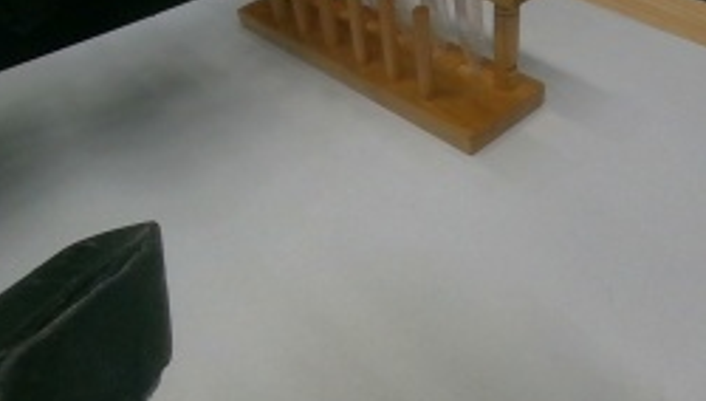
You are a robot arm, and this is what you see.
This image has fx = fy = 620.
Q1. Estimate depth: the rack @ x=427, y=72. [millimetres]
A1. Roughly 351 millimetres

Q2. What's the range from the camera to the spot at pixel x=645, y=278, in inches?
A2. Roughly 10.6 inches

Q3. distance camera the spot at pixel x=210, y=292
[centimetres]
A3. Roughly 29.8 centimetres

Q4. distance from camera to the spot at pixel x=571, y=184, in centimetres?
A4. Roughly 31.9 centimetres

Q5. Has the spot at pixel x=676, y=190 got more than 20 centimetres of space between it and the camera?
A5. Yes

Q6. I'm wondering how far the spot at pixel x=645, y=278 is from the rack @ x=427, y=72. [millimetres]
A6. Roughly 163 millimetres

